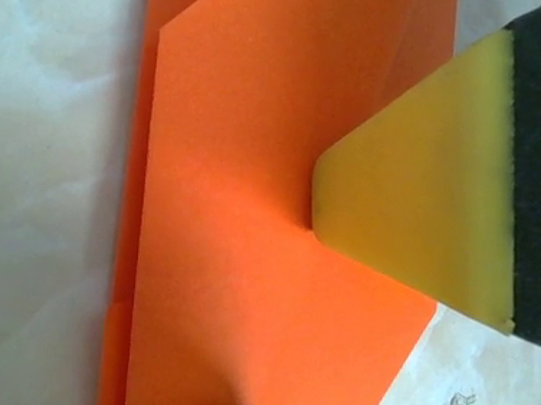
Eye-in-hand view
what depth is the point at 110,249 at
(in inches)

approx. 3.4in

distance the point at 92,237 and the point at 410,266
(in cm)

approx. 4.7cm

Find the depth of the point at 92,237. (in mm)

approx. 85mm

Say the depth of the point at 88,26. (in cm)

approx. 8.5cm

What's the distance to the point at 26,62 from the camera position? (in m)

approx. 0.079m

